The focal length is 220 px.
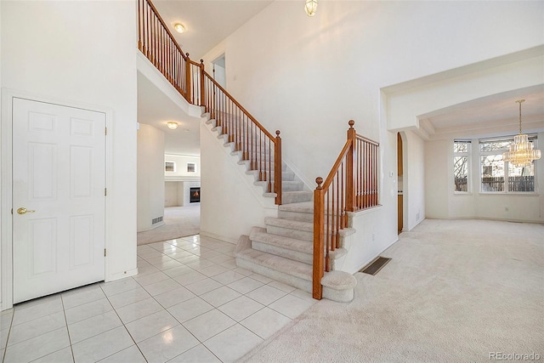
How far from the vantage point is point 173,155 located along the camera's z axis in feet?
38.2

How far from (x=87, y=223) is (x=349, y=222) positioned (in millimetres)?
3323

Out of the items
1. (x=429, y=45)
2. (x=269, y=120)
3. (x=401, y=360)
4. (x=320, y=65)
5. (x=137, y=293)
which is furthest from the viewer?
(x=269, y=120)

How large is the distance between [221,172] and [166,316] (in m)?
3.05

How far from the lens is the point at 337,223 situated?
2.74m

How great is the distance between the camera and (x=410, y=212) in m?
6.03

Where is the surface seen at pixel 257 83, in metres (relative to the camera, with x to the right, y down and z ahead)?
(-0.39, -2.53, 5.82)

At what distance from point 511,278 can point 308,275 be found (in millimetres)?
2750

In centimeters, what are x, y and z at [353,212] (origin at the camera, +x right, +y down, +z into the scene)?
(110, 43, 305)

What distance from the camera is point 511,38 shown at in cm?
276

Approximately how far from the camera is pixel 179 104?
4.52 meters

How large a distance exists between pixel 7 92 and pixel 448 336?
4623 millimetres

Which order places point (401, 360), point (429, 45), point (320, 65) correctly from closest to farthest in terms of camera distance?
point (401, 360) → point (429, 45) → point (320, 65)

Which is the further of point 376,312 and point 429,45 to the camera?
point 429,45

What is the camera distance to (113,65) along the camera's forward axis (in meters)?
2.89

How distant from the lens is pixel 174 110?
4703 mm

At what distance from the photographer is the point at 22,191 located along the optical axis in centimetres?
235

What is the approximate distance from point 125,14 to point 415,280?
5.18 meters

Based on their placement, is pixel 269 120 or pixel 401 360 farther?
pixel 269 120

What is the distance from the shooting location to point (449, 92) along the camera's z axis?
3.53m

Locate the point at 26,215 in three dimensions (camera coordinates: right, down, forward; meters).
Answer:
(-2.58, 0.36, 2.37)

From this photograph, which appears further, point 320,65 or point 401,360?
point 320,65

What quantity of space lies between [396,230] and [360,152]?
2323 millimetres
